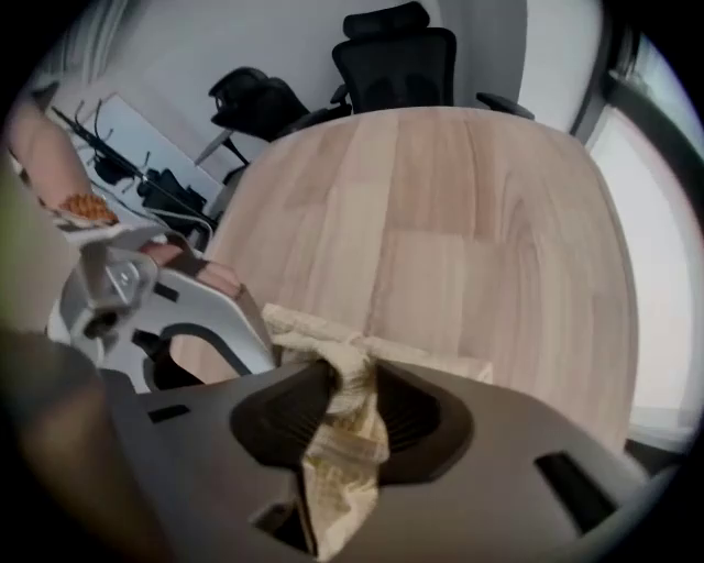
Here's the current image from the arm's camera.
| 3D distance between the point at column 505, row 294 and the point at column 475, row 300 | 2.9 centimetres |
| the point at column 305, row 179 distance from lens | 23.2 centimetres |
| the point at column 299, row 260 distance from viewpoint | 18.0 centimetres |
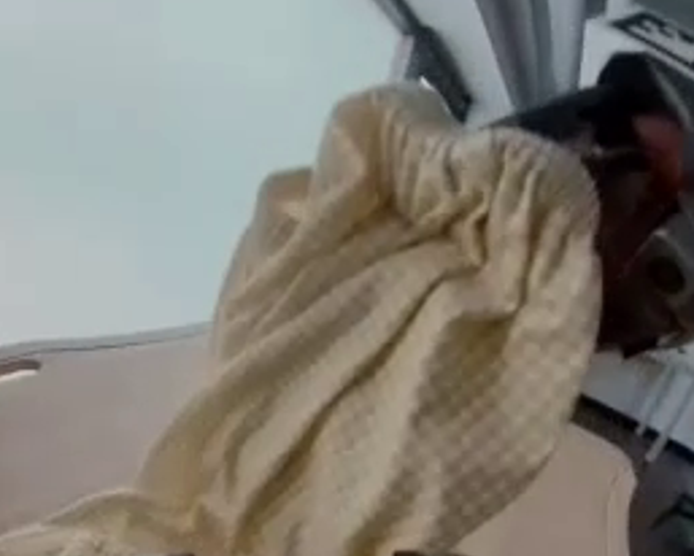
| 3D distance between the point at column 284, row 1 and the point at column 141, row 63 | 51.4 centimetres |
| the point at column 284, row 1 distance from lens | 108.0 centimetres |
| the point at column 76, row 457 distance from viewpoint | 28.1 centimetres |
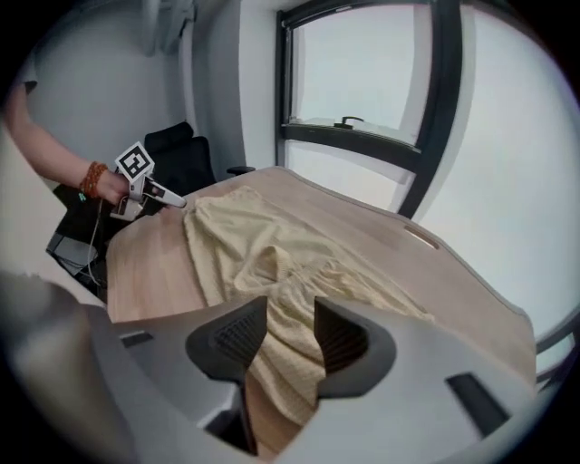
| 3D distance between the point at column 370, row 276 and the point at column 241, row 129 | 97.0 centimetres |
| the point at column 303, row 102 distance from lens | 70.5 centimetres |
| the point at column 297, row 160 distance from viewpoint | 96.3 centimetres |
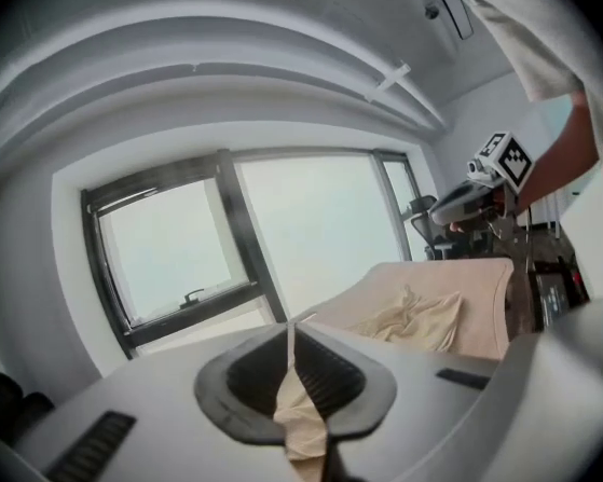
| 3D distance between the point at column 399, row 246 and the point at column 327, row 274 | 113.6 centimetres |
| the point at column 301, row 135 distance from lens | 109.0 centimetres |
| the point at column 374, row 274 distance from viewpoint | 94.2 centimetres |
